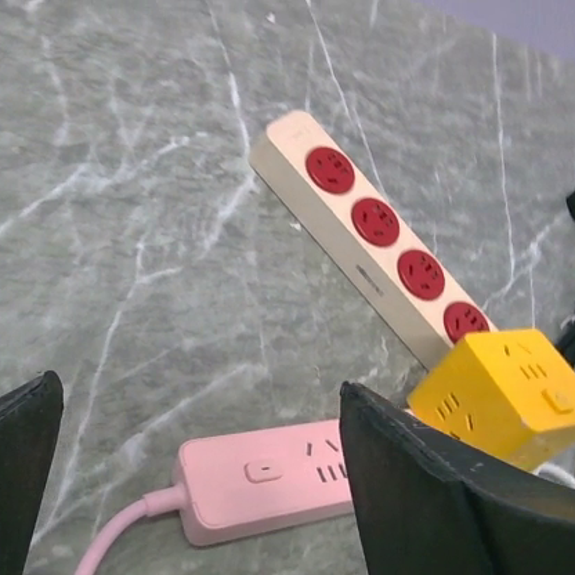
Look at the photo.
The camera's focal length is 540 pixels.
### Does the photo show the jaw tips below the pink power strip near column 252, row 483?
No.

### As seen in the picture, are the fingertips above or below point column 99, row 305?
In the picture, the fingertips are below point column 99, row 305.

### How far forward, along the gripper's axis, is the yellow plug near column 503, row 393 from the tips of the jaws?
Roughly 6 cm ahead of the tips.

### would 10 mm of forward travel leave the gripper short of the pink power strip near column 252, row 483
yes

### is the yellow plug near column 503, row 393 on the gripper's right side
yes

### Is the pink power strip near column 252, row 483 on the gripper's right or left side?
The pink power strip near column 252, row 483? right.

